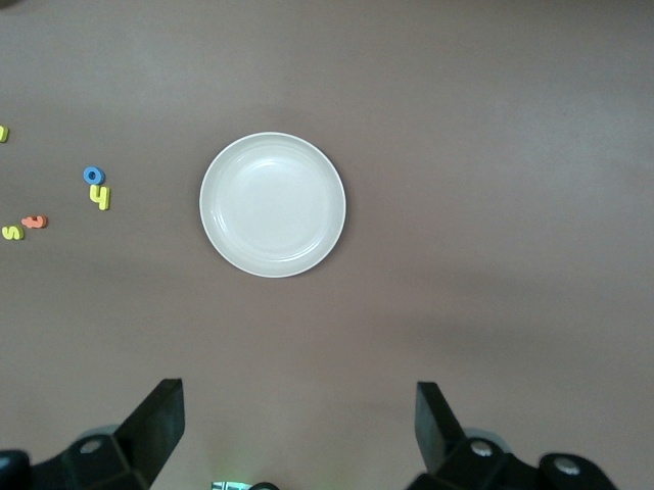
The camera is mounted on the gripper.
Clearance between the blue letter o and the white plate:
14.2 centimetres
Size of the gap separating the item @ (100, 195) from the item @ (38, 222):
7.6 centimetres
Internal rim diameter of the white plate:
18.8 centimetres
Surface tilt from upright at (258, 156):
75°
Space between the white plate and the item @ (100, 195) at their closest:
13.8 centimetres
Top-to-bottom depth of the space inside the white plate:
1.7 centimetres
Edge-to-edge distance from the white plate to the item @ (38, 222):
23.4 centimetres
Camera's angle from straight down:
13°
